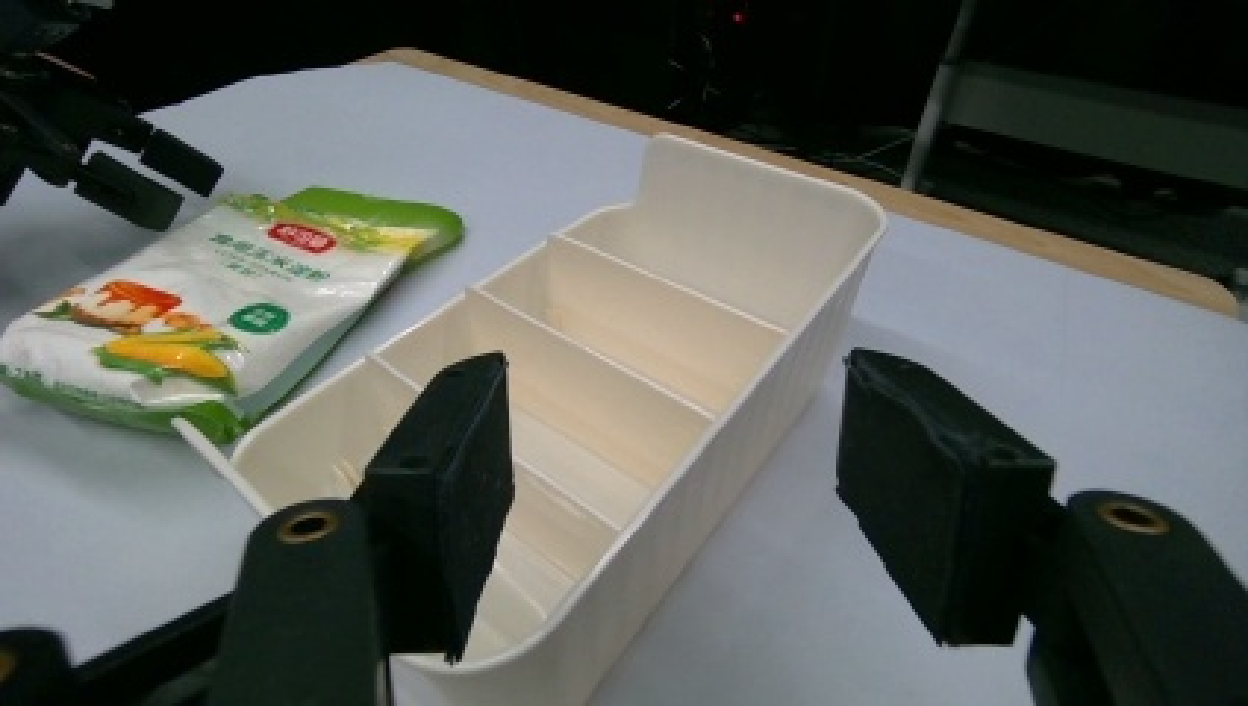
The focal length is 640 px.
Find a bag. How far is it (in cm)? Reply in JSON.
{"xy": [222, 301], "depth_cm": 30.1}
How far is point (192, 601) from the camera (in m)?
0.227
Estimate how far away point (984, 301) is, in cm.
36.1
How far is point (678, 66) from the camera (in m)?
1.801
